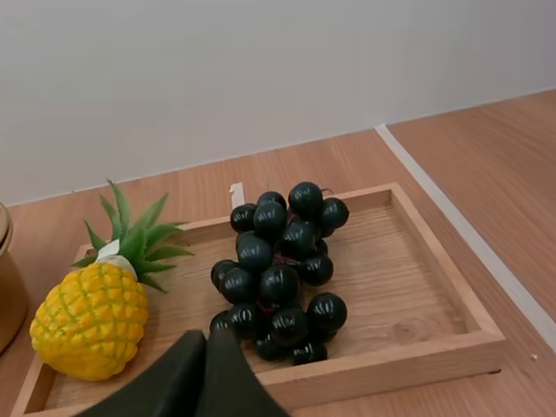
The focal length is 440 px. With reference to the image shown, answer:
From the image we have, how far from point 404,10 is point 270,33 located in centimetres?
12.9

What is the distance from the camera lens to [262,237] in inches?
10.61

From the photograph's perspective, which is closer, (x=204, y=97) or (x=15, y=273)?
(x=15, y=273)

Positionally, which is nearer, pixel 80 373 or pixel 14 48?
pixel 80 373

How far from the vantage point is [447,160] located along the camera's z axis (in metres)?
0.41

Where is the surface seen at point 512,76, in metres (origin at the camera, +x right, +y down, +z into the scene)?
(0.250, -0.140, 0.480)

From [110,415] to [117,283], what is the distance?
0.20m

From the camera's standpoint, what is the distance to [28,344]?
29.7 centimetres

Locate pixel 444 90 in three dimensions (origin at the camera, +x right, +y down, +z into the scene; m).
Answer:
(0.177, -0.126, 0.480)

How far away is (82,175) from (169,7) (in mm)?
205

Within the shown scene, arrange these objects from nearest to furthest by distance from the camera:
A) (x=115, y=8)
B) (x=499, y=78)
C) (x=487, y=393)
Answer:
(x=487, y=393) → (x=115, y=8) → (x=499, y=78)

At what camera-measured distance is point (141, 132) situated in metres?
0.46

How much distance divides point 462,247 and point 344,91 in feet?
0.74

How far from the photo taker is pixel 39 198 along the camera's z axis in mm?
485

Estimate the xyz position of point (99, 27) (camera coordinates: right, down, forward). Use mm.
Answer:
(-164, -166, 398)

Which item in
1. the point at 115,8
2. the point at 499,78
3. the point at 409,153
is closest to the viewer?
the point at 115,8

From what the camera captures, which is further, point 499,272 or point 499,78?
point 499,78

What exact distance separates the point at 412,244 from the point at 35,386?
0.836 ft

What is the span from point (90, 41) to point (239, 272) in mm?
294

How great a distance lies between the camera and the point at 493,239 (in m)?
0.31

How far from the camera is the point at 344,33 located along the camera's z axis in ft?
1.42

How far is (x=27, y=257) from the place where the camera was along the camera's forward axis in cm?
39.0

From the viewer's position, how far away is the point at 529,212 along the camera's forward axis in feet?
1.08
